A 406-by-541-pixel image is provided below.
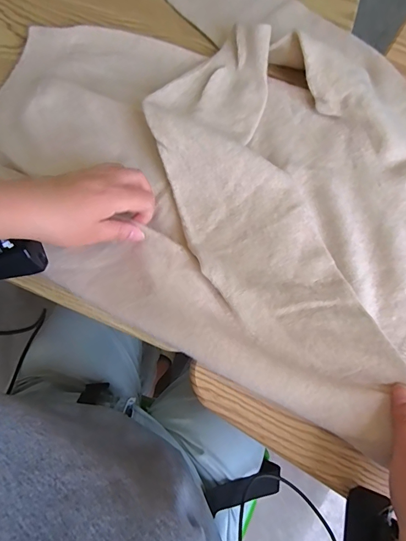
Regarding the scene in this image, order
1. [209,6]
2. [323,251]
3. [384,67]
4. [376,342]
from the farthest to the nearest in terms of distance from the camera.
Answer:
[209,6] > [384,67] > [323,251] > [376,342]

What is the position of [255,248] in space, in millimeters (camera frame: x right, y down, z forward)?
(53, -20, 367)

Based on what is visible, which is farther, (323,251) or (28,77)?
(28,77)

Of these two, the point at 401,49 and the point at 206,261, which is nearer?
the point at 206,261

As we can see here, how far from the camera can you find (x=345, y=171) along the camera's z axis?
0.399m

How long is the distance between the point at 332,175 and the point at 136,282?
23.4 cm

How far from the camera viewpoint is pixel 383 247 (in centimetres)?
36.5

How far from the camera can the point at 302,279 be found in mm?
352

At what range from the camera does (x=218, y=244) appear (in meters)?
0.375

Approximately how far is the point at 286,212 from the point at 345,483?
0.258m

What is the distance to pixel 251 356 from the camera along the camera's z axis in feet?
1.031

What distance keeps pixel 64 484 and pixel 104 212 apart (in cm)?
21.1

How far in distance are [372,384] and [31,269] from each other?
0.320 meters

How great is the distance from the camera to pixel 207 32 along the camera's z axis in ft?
1.572

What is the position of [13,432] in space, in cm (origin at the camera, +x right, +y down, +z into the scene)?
(-11.8, 10.2, 22.3)

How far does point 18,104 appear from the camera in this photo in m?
0.441

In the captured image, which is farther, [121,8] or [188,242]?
[121,8]

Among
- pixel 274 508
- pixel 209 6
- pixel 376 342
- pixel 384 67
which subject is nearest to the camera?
pixel 376 342

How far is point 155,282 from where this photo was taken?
1.133 feet

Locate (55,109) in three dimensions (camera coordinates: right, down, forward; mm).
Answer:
(-167, -179, 437)

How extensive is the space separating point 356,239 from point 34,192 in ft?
0.980

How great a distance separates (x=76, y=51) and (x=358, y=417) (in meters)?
0.503

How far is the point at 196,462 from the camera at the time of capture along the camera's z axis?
0.473m
